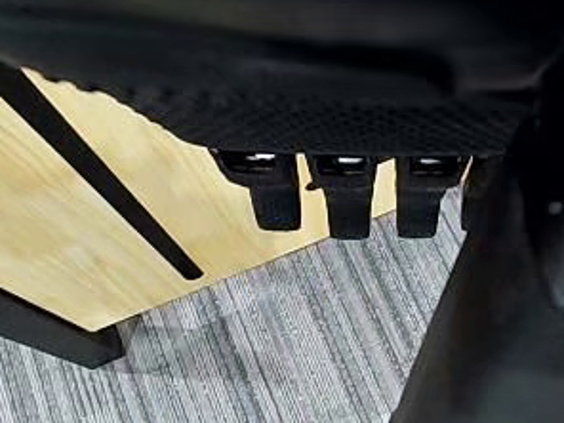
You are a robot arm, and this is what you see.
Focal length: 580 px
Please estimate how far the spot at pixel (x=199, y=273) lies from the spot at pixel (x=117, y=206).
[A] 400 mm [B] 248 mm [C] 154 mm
C
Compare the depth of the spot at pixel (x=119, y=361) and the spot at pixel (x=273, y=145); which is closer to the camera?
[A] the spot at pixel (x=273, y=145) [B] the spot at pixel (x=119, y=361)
A
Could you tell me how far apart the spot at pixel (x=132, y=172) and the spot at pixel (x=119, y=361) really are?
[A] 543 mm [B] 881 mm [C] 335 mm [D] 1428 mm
C
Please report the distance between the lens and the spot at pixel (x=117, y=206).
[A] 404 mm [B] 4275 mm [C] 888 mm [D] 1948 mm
A
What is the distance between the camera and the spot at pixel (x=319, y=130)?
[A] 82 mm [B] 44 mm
A
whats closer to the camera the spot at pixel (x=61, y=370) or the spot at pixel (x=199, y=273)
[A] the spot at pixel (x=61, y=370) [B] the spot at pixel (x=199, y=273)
B
